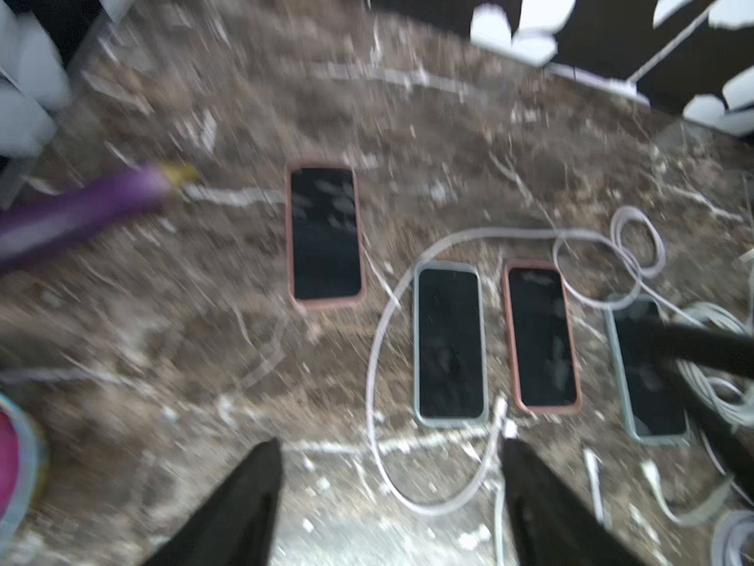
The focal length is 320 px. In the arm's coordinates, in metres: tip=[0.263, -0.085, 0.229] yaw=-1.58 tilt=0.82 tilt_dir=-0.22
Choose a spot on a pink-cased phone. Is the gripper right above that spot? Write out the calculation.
Pink-cased phone: at (346, 301)
Where the gripper would land: (339, 410)
Gap right in the picture ≈ 0.002 m
Gap up in the picture ≈ 0.096 m
Picture right, in the arm's axes = (cos(yaw), sin(yaw)) = (cos(-1.58), sin(-1.58)) = (-0.009, -1.000)
Picture up, in the arm's axes = (-sin(yaw), cos(yaw)) = (1.000, -0.009)
Move = gap right * picture right + gap up * picture up = 0.002 * (-0.009, -1.000) + 0.096 * (1.000, -0.009) = (0.096, -0.003) m
Goal = tip + move = (0.263, -0.085) + (0.096, -0.003) = (0.359, -0.088) m
Distance to move = sqrt(0.096^2 + (-0.003)^2) = 0.096 m
Lined up (within 0.02 m)? 0.096 >= 0.02, so no
